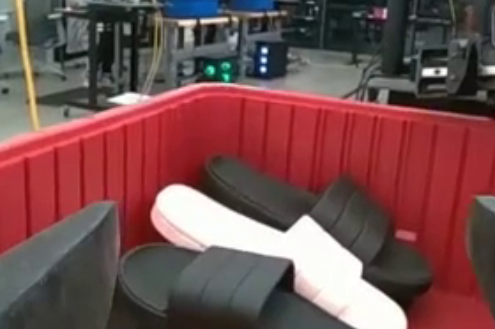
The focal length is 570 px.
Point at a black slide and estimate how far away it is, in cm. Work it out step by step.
Pixel: (244, 190)
Opposite edges: (221, 155), (433, 273)
Size in the image = sqrt((433 - 221)**2 + (273 - 155)**2) = 243 px
True size ~ 25.3 cm
Depth = focal length * true size / size in the image = 570 * 25.3 / 243 = 59.3 cm
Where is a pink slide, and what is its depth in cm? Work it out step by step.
Pixel: (197, 223)
Opposite edges: (161, 193), (394, 302)
Size in the image = sqrt((394 - 161)**2 + (302 - 193)**2) = 257 px
True size ~ 23.2 cm
Depth = focal length * true size / size in the image = 570 * 23.2 / 257 = 51.5 cm
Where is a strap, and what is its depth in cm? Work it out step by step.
Pixel: (347, 214)
Opposite edges: (325, 193), (382, 246)
Size in the image = sqrt((382 - 325)**2 + (246 - 193)**2) = 78 px
True size ~ 7.6 cm
Depth = focal length * true size / size in the image = 570 * 7.6 / 78 = 55.5 cm
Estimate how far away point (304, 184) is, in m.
0.669
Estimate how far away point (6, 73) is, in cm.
579.8
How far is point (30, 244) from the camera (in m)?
0.084
